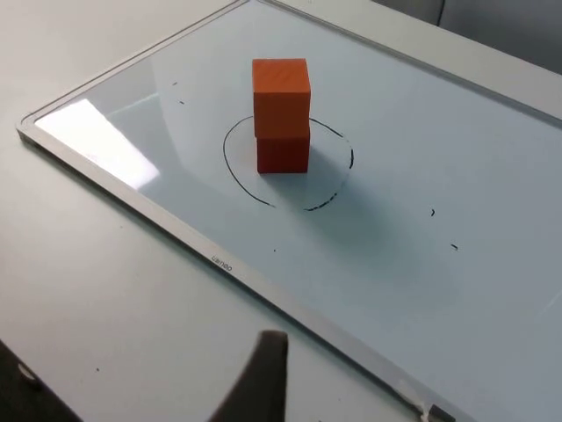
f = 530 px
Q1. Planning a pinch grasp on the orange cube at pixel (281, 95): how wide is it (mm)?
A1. 48 mm wide.

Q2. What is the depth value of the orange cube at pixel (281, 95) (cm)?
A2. Close to 46 cm.

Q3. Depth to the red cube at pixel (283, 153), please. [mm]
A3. I'd say 509 mm.

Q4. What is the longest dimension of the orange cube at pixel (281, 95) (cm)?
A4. 7 cm end to end.

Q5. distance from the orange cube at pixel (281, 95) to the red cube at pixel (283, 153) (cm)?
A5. Around 7 cm.

